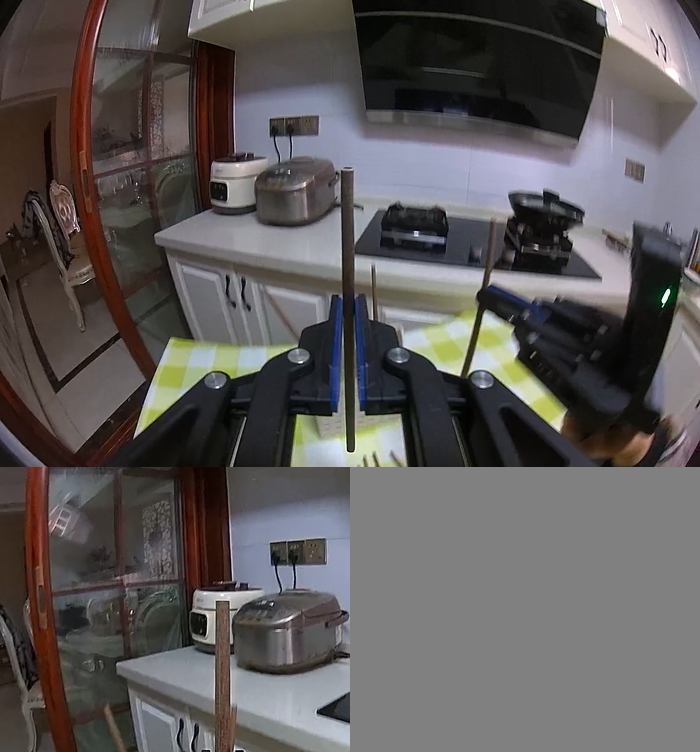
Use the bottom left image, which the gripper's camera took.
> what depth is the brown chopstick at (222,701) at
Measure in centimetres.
11.9cm
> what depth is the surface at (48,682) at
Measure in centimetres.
114.3cm
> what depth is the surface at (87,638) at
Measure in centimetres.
127.7cm
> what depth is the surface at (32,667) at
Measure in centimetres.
233.8cm
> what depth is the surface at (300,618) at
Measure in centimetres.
82.9cm
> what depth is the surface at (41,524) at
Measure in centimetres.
111.3cm
